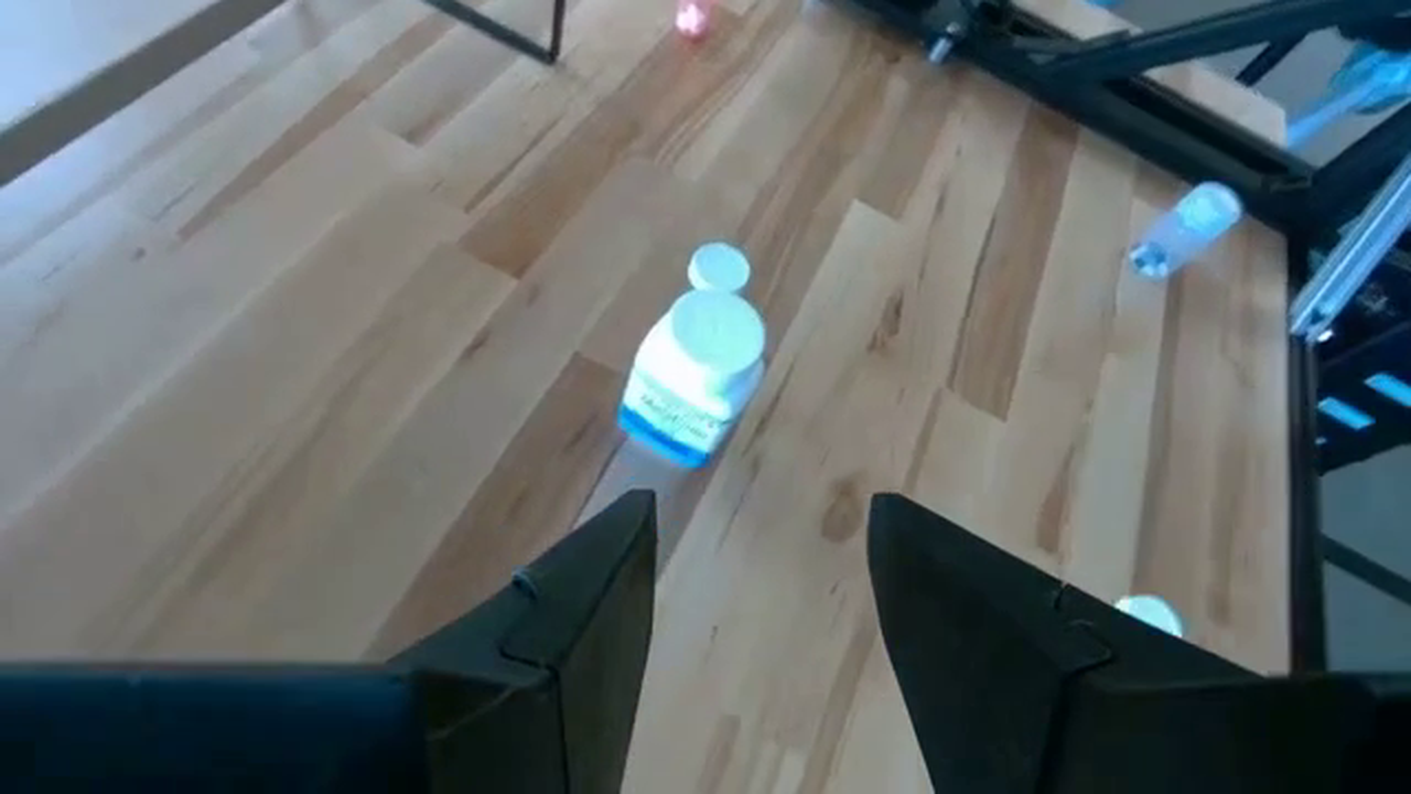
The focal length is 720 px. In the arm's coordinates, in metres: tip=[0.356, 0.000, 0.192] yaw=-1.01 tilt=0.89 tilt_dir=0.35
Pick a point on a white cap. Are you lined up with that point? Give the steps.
White cap: at (717, 272)
Where the gripper would land if it went straight down: (610, 702)
Gap right in the picture ~ 0.027 m
Gap up in the picture ~ 0.169 m
Picture right, in the arm's axes = (cos(yaw), sin(yaw)) = (cos(-1.01), sin(-1.01)) = (0.532, -0.847)
Picture up, in the arm's axes = (-sin(yaw), cos(yaw)) = (0.847, 0.532)
Move = gap right * picture right + gap up * picture up = 0.027 * (0.532, -0.847) + 0.169 * (0.847, 0.532) = (0.158, 0.067) m
Goal = tip + move = (0.356, 0.000) + (0.158, 0.067) = (0.514, 0.067) m
Length of the move = sqrt(0.158**2 + 0.067**2) = 0.172 m
Lined up (within 0.02 m)? 0.172 >= 0.02, so no
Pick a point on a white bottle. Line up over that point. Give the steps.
White bottle: at (697, 365)
Where the gripper would land if it went straight down: (610, 702)
Gap right in the picture ~ 0.015 m
Gap up in the picture ~ 0.109 m
Picture right, in the arm's axes = (cos(yaw), sin(yaw)) = (cos(-1.01), sin(-1.01)) = (0.532, -0.847)
Picture up, in the arm's axes = (-sin(yaw), cos(yaw)) = (0.847, 0.532)
Move = gap right * picture right + gap up * picture up = 0.015 * (0.532, -0.847) + 0.109 * (0.847, 0.532) = (0.100, 0.045) m
Goal = tip + move = (0.356, 0.000) + (0.100, 0.045) = (0.456, 0.045) m
Length of the move = sqrt(0.100**2 + 0.045**2) = 0.110 m
Already lined up (within 0.02 m)? 0.110 >= 0.02, so no
